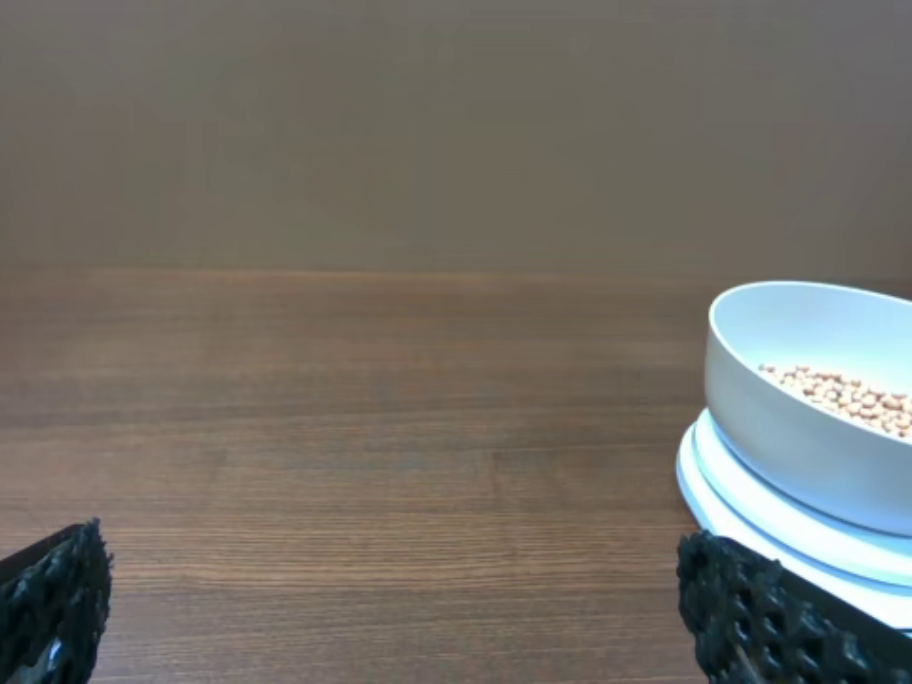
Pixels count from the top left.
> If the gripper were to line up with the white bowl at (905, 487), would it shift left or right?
Right
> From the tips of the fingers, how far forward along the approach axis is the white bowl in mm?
132mm
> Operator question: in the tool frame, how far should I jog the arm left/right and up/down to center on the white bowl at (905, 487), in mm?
Right by 206mm and down by 93mm
